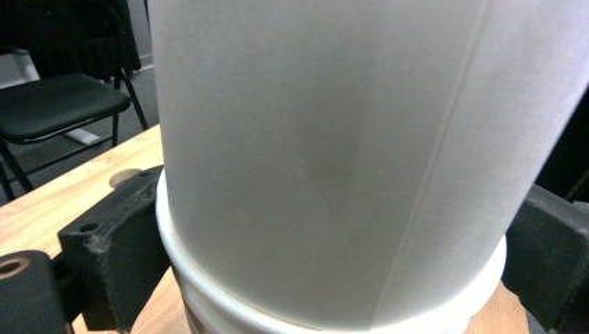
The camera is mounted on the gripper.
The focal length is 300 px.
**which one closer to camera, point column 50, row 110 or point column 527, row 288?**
point column 527, row 288

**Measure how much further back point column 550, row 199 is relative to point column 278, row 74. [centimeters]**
3.5 cm

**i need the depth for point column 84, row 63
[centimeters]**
153.9 cm

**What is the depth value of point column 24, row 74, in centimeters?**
147.9 cm

